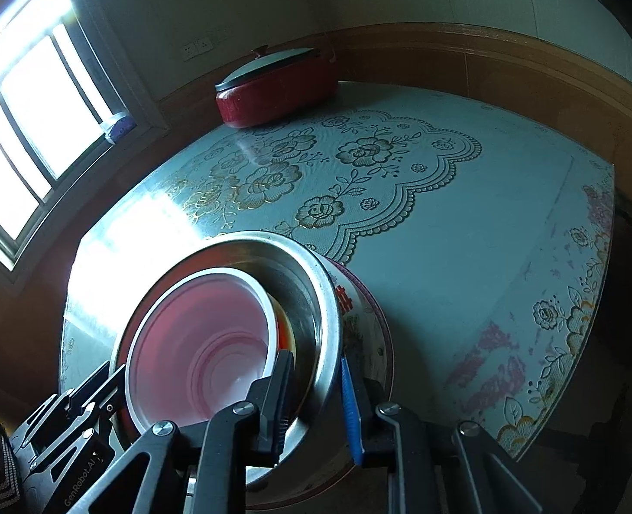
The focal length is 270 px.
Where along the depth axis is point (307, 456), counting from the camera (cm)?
10.0 centimetres

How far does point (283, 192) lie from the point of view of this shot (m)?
0.349 metres

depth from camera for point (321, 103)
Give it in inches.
23.1 inches

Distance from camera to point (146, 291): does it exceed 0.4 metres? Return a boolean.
False

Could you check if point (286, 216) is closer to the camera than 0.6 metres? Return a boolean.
True

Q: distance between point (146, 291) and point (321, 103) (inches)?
23.5 inches

